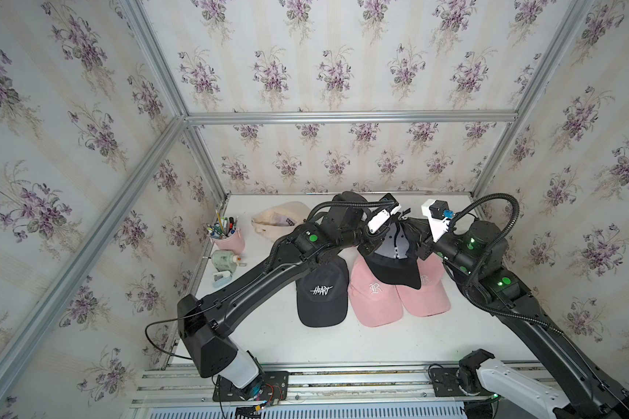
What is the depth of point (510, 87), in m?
0.92
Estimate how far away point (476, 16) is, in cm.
77.6
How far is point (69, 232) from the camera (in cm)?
57.5
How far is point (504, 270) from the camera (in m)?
0.54
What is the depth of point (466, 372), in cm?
66.4
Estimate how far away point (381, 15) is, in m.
0.78
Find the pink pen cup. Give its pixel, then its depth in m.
(224, 232), 0.991 m
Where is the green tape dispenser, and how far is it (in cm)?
(223, 260), 92.5 cm
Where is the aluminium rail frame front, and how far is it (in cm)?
(350, 394), 74.2 cm
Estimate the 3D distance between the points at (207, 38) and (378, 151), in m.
0.69
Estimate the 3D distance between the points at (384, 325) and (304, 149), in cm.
74.5
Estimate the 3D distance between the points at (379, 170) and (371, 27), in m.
0.54
